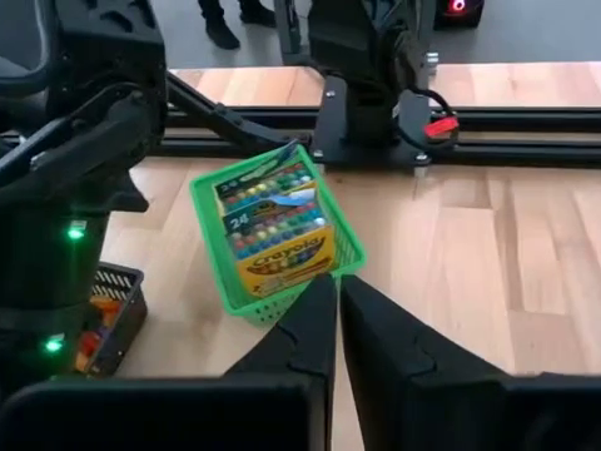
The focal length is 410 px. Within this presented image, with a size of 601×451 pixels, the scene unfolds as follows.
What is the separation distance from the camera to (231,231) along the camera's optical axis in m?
0.279

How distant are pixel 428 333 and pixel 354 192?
1.161 feet

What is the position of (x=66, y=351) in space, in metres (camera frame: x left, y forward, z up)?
(0.110, 0.190, -0.059)

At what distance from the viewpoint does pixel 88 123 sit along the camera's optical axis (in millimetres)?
154

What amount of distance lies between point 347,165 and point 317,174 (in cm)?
12.4

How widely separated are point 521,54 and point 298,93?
73.47 inches

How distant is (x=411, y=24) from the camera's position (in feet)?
1.103

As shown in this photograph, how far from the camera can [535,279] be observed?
337 millimetres

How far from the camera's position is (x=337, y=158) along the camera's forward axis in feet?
1.387

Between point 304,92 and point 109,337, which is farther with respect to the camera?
point 304,92

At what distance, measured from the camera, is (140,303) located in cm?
34.3

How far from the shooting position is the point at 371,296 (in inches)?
3.49

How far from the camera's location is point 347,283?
98mm

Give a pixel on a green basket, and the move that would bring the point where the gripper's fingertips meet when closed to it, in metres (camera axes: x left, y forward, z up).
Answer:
(281, 238), offset (0.024, 0.163, 0.009)

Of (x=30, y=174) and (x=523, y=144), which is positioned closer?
(x=30, y=174)

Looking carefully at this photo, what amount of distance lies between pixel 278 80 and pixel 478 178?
0.297m

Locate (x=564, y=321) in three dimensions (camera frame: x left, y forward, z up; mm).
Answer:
(-205, 313, -74)

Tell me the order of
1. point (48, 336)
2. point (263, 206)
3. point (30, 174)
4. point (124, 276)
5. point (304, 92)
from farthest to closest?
point (304, 92) → point (124, 276) → point (263, 206) → point (48, 336) → point (30, 174)
